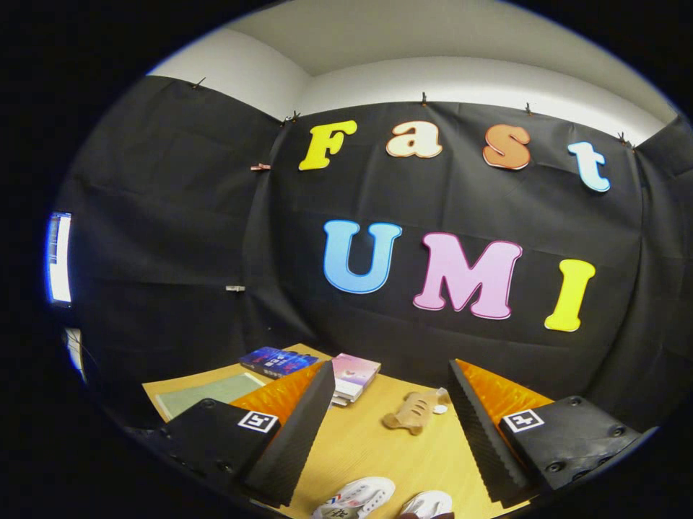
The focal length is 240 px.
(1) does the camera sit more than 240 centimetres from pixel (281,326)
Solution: Nope.
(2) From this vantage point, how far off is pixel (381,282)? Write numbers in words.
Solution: Eighty-nine centimetres.
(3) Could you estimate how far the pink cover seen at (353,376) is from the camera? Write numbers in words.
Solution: Sixty-three centimetres.
